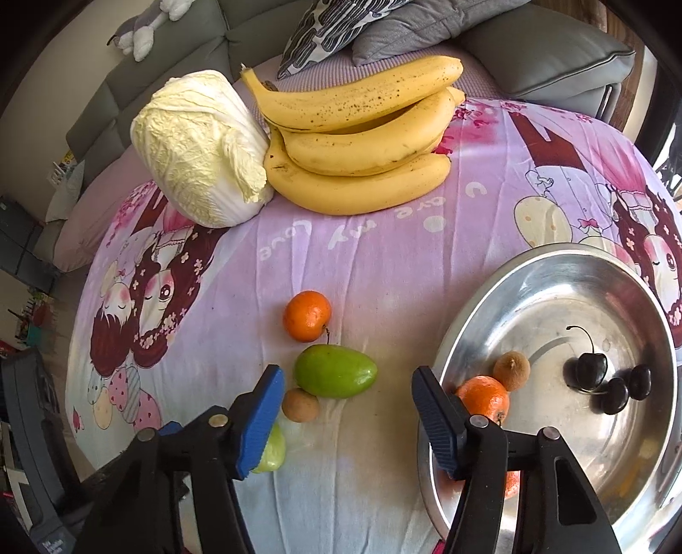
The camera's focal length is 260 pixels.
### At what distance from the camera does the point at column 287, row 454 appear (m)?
About 0.165 m

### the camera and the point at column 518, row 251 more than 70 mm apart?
Yes

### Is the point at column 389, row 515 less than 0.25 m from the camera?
Yes

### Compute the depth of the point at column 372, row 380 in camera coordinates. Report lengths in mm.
About 155 mm

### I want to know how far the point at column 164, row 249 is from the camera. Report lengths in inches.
About 11.0 in

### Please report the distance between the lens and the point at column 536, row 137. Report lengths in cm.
About 20.0 cm

